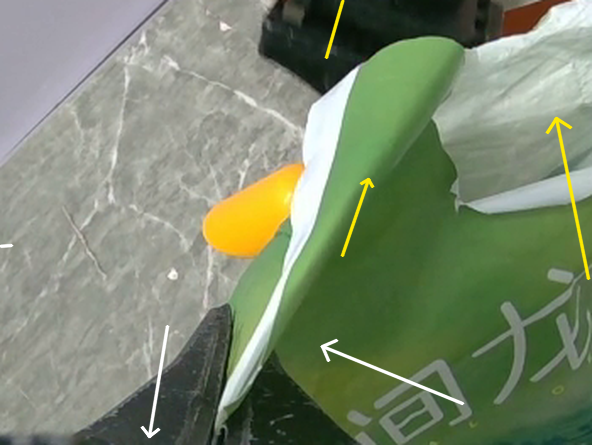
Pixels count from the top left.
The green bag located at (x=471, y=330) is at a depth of 17 cm.
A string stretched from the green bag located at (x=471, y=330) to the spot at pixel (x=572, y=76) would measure 8 cm.
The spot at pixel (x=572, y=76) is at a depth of 20 cm.
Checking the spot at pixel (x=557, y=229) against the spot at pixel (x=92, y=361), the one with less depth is the spot at pixel (x=557, y=229).
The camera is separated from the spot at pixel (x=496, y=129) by 20 cm.
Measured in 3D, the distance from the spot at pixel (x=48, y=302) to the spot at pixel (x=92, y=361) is 8 cm.
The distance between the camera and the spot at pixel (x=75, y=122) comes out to 65 cm.
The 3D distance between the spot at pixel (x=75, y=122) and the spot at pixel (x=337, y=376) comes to 56 cm.
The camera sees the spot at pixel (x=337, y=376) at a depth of 16 cm.
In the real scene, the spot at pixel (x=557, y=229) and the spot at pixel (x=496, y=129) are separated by 4 cm, point to point.
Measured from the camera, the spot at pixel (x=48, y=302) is 54 cm away.
